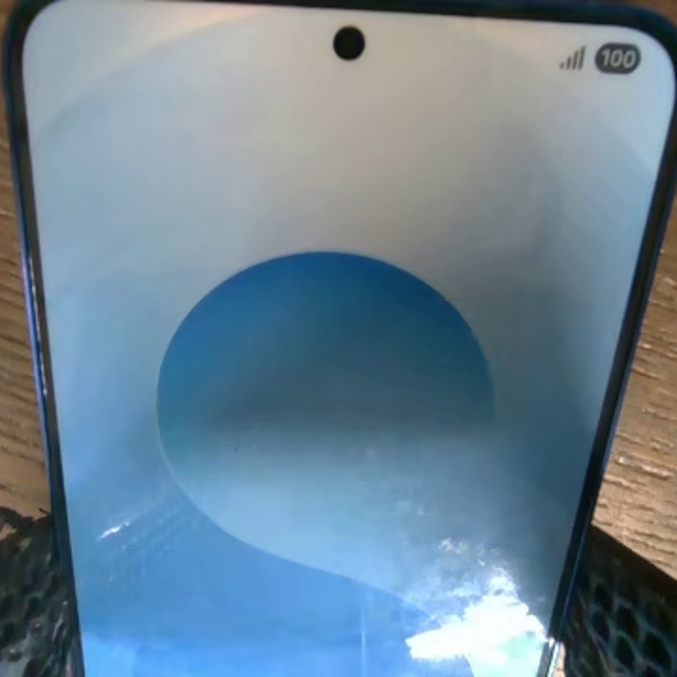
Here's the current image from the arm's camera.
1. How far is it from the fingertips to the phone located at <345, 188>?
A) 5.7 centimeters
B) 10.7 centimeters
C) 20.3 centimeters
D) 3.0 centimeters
A
